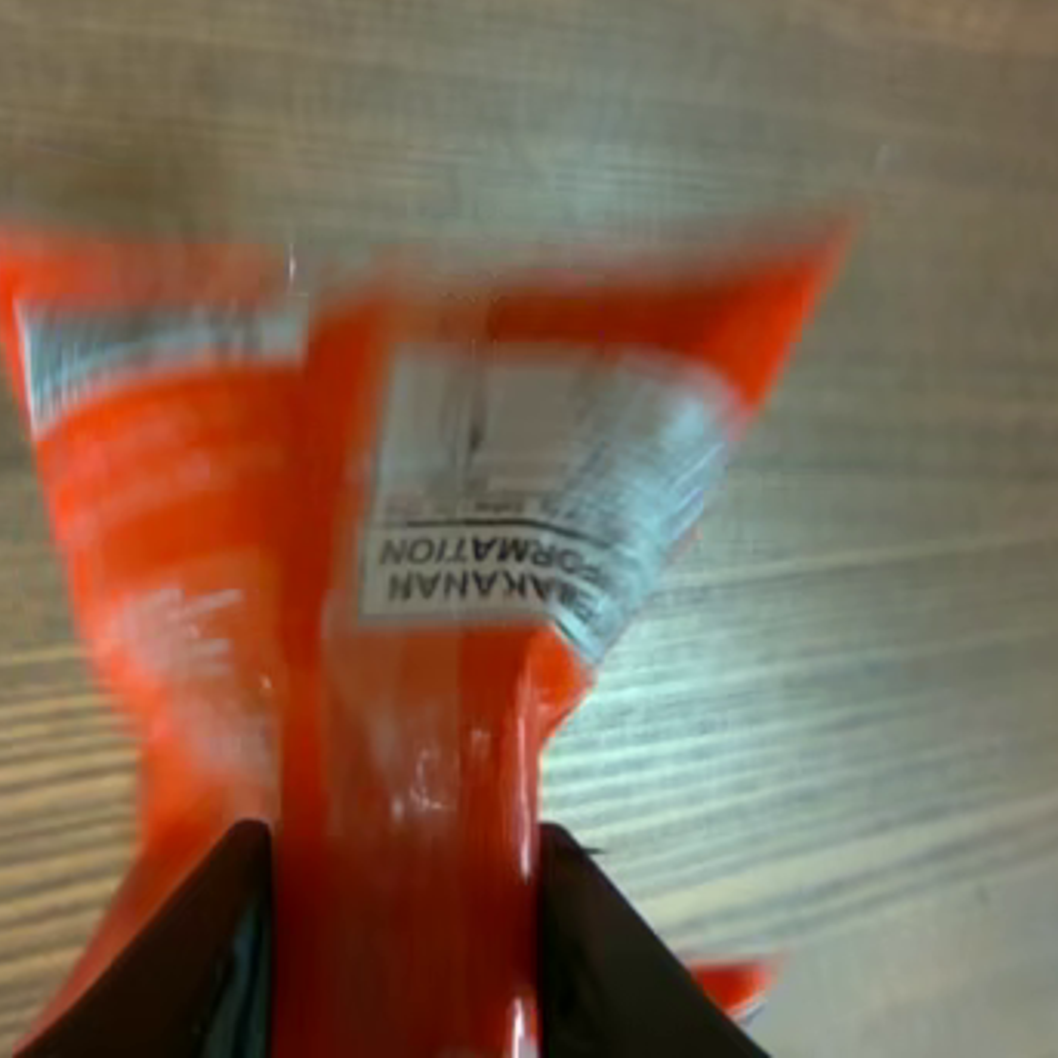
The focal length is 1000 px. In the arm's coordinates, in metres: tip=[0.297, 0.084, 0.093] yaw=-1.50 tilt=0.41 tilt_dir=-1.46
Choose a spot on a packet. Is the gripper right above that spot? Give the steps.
Packet: pixel (377, 615)
Spot straight below the gripper: (395, 866)
Offset right in the picture ≈ 0.002 m
Offset up in the picture ≈ 0.024 m
Picture right, in the arm's axes = (cos(yaw), sin(yaw)) = (cos(-1.50), sin(-1.50)) = (0.071, -0.997)
Picture up, in the arm's axes = (-sin(yaw), cos(yaw)) = (0.997, 0.071)
Move = offset right × picture right + offset up × picture up = 0.002 × (0.071, -0.997) + 0.024 × (0.997, 0.071) = (0.024, 0.000) m
New position = tip + move = (0.297, 0.084) + (0.024, 0.000) = (0.321, 0.084) m
Length of the move = √(0.024² + 0.000²) = 0.024 m
Lined up (within 0.02 m)? 0.024 ≥ 0.02, so no
